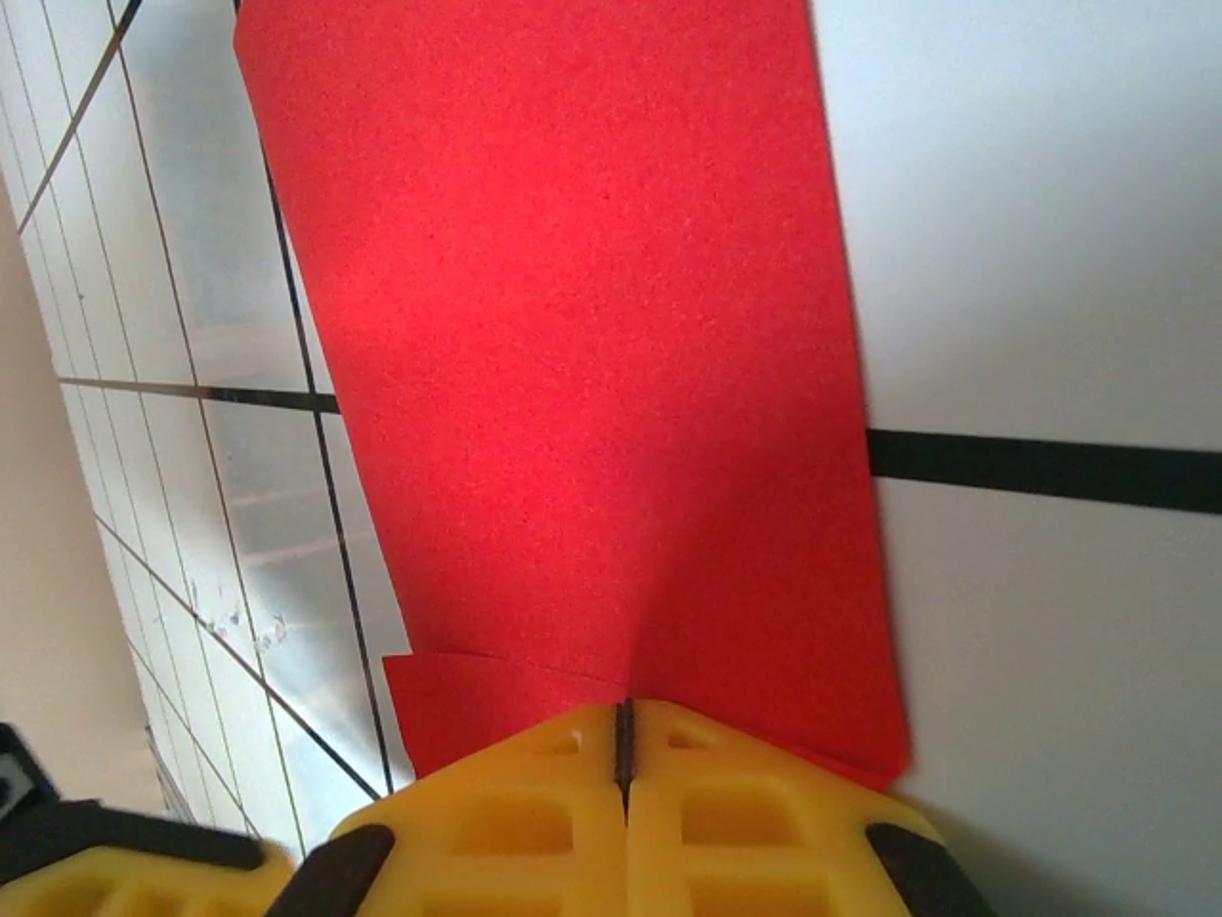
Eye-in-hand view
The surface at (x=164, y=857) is 2 inches above the floor.
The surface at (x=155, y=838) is 2 inches above the floor.
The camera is 2 inches above the floor.
